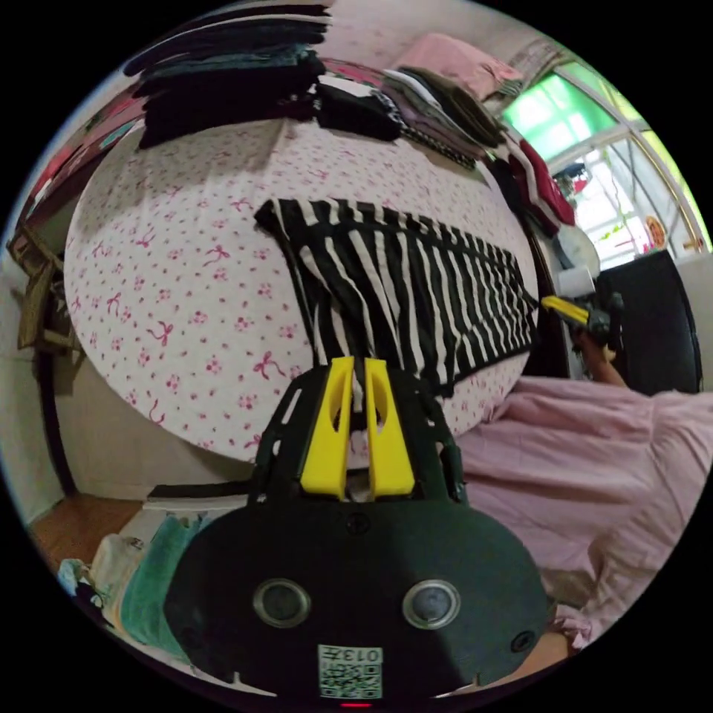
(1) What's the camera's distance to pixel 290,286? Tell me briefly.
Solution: It's roughly 0.255 metres from the lens.
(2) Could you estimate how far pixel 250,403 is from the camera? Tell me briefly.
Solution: The depth is 0.224 metres.
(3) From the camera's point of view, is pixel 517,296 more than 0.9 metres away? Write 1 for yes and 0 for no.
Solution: 0
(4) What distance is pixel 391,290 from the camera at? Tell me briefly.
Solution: Looks like 0.299 metres.
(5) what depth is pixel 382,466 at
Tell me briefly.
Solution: It's roughly 0.067 metres from the lens.
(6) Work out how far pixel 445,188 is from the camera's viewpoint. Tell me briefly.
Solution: The camera is 0.431 metres from pixel 445,188.
